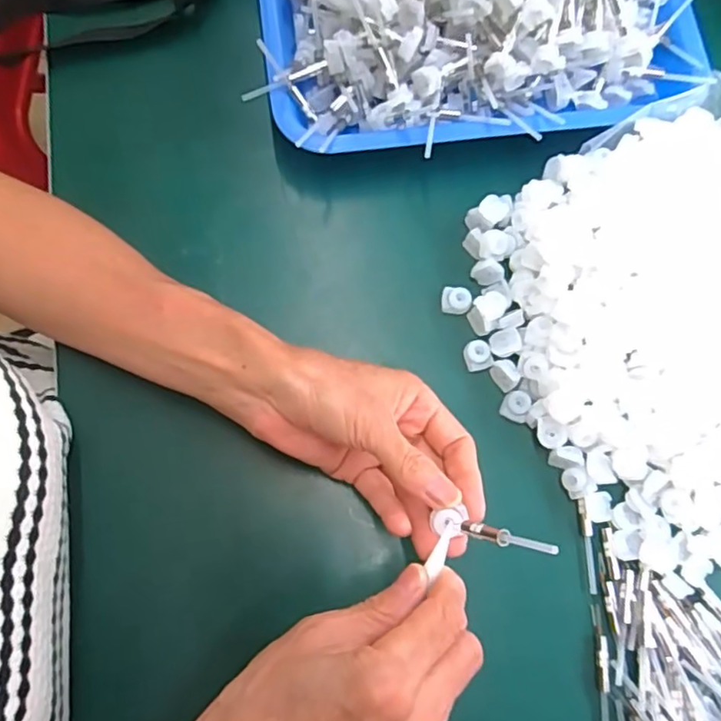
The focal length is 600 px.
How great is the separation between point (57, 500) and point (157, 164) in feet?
0.765

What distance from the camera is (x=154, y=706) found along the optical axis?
0.317m

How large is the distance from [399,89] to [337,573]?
0.296 metres

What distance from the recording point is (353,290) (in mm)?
385

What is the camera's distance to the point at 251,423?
1.015ft

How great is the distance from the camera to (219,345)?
12.10 inches

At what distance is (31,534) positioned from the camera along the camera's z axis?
0.260 m

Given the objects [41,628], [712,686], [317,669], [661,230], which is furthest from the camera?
[661,230]

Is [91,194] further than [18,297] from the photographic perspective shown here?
Yes

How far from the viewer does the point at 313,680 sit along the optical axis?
0.228 meters

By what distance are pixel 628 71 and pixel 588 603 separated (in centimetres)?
33.9

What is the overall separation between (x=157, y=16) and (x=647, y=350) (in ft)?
1.303

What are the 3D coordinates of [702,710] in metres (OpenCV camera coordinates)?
(0.179, 0.185, 0.306)

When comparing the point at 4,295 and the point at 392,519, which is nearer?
the point at 392,519

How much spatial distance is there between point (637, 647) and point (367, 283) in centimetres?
26.0

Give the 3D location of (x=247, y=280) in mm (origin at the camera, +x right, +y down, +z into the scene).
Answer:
(-73, -50, 386)

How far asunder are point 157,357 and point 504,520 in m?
0.224

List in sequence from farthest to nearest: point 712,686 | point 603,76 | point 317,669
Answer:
point 603,76 > point 712,686 > point 317,669

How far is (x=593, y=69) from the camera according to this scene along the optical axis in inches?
15.98

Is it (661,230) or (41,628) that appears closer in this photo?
(41,628)

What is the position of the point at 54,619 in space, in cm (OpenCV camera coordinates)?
(-14.6, 12.5, 27.8)

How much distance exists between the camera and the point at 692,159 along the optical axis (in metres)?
0.384

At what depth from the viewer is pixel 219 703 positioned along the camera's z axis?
0.234m
